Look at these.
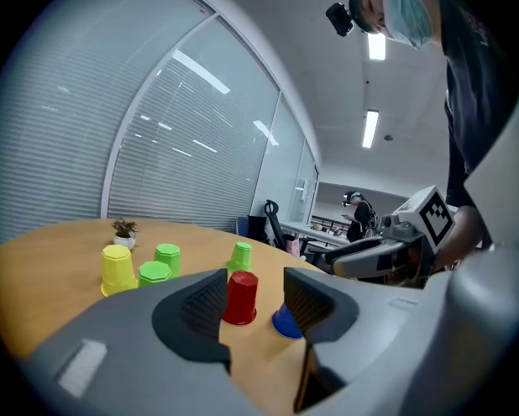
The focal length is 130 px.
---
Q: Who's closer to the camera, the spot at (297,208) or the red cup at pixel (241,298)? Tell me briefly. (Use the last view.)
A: Closer: the red cup at pixel (241,298)
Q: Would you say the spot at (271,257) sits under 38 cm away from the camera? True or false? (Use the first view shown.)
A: False
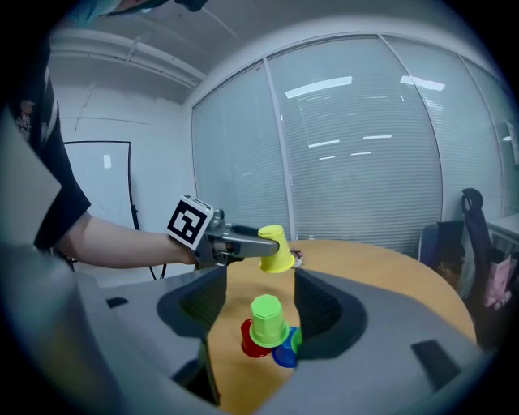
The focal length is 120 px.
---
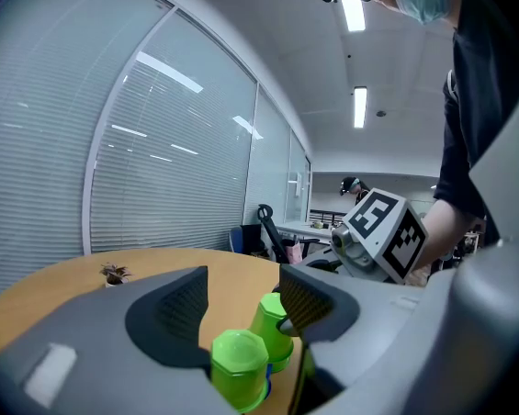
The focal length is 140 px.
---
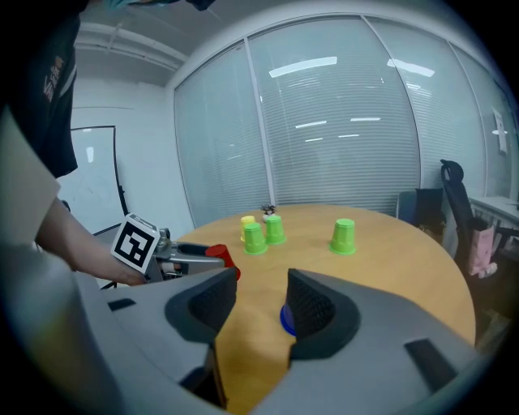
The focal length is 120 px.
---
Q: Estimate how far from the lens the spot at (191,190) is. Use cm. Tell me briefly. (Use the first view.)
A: 73.7 cm from the camera.
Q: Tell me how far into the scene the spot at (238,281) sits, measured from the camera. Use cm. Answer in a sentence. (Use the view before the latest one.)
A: The camera is 45.3 cm from the spot at (238,281).
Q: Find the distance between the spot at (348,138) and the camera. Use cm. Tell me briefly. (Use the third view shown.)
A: Maybe 360.8 cm.
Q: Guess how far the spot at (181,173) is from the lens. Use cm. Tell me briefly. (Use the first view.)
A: 66.6 cm from the camera.
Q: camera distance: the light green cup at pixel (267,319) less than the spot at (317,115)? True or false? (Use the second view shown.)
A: True
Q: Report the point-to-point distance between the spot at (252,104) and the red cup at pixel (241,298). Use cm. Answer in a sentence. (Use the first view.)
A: It comes to 135.0 cm.
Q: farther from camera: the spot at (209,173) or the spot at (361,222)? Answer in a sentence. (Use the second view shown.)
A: The spot at (209,173) is farther.
